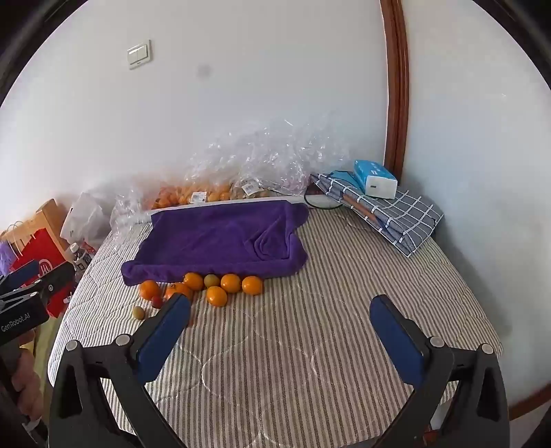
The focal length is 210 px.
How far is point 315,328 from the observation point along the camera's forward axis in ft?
0.930

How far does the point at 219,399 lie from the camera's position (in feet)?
0.665

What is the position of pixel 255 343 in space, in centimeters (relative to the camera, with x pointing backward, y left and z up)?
(-27.0, 3.4, -15.3)

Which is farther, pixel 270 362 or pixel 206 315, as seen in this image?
pixel 206 315

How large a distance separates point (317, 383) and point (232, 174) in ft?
1.833

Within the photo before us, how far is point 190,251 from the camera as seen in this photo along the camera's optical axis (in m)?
0.424

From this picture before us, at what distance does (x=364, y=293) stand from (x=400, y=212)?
0.258 meters

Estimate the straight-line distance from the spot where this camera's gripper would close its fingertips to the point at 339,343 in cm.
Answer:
19.4

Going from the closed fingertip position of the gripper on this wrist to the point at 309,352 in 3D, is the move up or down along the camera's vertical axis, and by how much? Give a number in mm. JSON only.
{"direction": "down", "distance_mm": 124}

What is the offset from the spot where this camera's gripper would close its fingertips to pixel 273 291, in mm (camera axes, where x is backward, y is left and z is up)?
(-217, 12, -58)

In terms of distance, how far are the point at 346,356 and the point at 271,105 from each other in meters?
0.629

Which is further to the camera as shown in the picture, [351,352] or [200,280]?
[200,280]

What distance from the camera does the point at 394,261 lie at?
1.233ft

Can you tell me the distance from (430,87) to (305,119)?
0.410 m

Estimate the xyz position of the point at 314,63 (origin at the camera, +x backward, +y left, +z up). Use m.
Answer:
(-0.470, -0.102, 0.505)

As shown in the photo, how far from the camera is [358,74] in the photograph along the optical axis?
0.491 meters

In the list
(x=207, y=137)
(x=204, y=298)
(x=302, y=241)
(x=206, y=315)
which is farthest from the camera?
(x=207, y=137)

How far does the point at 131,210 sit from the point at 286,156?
0.451 metres

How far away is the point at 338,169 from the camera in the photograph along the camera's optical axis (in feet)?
1.993

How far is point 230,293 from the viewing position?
13.51 inches

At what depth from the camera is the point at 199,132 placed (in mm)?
561

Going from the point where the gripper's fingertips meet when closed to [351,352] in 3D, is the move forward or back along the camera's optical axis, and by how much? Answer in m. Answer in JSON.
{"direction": "forward", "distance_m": 0.119}

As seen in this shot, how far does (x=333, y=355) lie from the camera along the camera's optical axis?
0.813 ft

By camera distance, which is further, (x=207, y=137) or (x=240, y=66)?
(x=207, y=137)

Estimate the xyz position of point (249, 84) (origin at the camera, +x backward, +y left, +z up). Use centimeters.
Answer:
(-49.8, 8.6, 43.1)

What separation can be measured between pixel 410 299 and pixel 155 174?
781mm

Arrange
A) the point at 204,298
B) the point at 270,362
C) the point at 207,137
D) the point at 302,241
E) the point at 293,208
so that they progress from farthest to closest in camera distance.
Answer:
1. the point at 207,137
2. the point at 293,208
3. the point at 302,241
4. the point at 204,298
5. the point at 270,362
